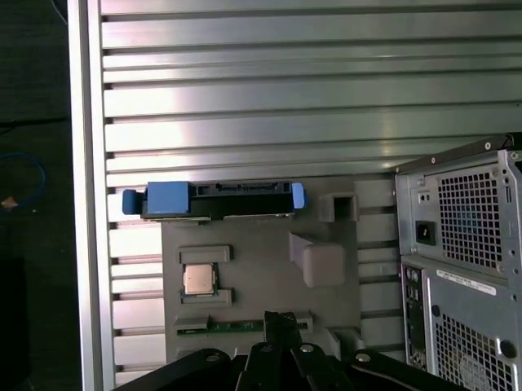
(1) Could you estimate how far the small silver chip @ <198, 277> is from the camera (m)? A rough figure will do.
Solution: Roughly 0.35 m from the viewpoint.
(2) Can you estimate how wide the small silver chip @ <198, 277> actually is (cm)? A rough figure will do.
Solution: Roughly 3 cm.
